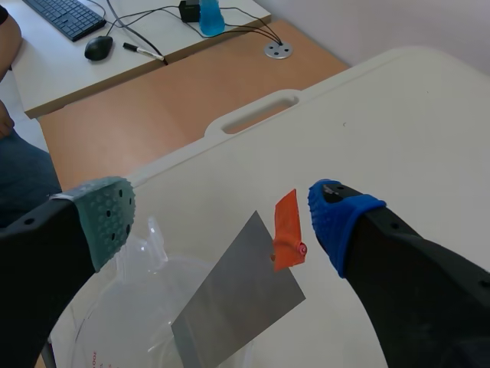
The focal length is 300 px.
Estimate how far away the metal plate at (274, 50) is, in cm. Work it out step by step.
Real size ≈ 7.3 cm
Edges: (264, 50), (292, 50)
Size in pixels = 292 − 264 = 28 px
Distance = focal length × real size / size in pixels = 300 × 7.3 / 28 = 78.2 cm
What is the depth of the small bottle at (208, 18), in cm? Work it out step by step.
Real size ≈ 6.1 cm
Edges: (200, 18), (223, 18)
Size in pixels = 223 − 200 = 23 px
Distance = focal length × real size / size in pixels = 300 × 6.1 / 23 = 79.6 cm
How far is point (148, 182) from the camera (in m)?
0.305
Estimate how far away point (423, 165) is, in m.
0.304
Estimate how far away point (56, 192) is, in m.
0.860
